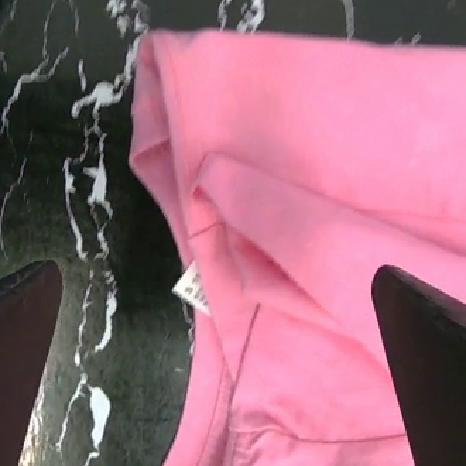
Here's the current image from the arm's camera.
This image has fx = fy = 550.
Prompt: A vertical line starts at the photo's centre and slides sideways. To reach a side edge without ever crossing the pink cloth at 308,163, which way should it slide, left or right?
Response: left

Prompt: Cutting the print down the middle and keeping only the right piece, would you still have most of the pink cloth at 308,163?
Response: yes

